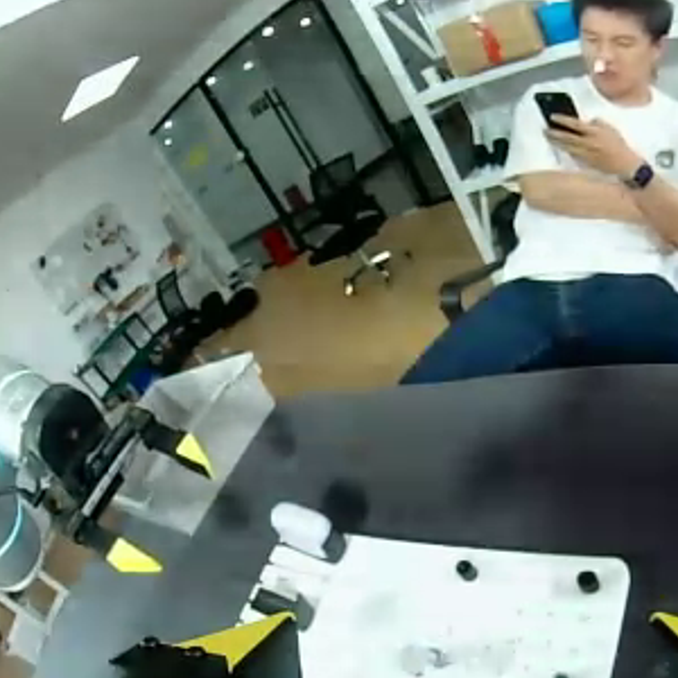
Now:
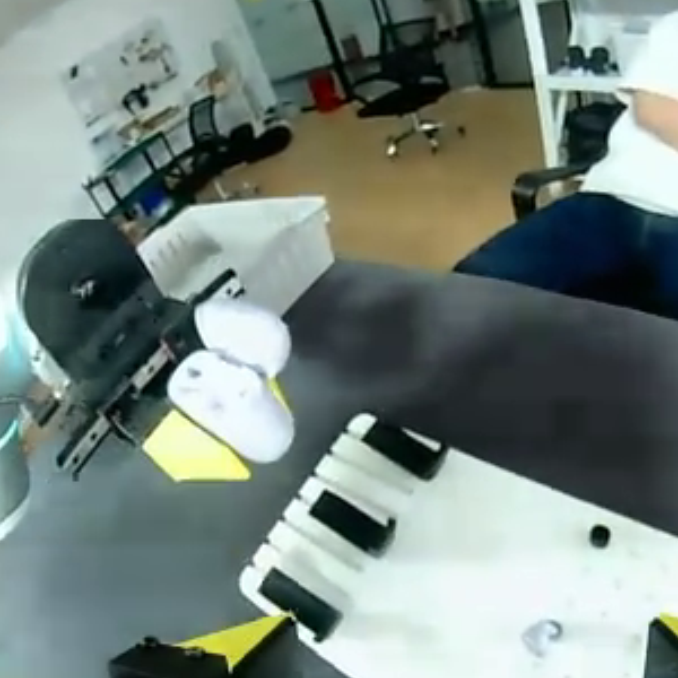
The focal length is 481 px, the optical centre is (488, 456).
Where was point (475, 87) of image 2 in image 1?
[412, 209]
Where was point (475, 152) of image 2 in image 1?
[426, 273]
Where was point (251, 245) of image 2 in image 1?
[203, 403]
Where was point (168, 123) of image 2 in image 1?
[140, 302]
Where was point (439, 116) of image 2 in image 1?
[383, 246]
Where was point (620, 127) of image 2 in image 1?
[521, 212]
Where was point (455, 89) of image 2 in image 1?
[392, 216]
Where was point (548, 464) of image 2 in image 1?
[434, 524]
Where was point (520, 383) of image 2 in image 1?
[412, 464]
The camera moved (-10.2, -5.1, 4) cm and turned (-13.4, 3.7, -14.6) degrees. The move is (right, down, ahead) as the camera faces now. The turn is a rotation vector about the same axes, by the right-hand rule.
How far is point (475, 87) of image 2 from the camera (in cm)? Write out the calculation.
In image 1: (412, 209)
Lens distortion: too large to triangulate
Depth ≈ 305.7 cm
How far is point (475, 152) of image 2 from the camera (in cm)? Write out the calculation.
In image 1: (426, 273)
Lens distortion: too large to triangulate
Depth ≈ 229.5 cm
